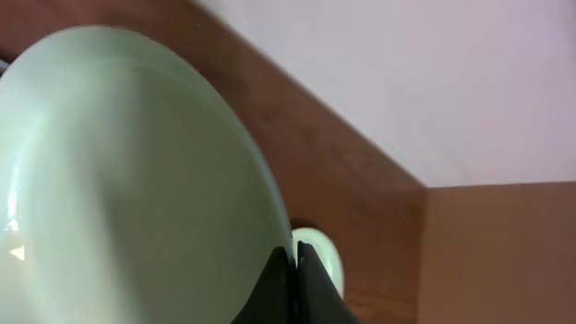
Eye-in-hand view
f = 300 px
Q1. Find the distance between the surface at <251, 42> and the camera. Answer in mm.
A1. About 483 millimeters.

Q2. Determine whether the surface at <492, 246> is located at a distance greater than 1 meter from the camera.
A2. No.

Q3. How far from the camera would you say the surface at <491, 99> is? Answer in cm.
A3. About 46.4 centimeters.

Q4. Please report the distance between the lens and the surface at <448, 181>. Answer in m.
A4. About 0.753 meters.

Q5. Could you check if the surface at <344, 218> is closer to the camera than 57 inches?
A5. Yes.

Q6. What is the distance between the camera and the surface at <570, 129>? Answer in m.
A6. About 0.480 meters.

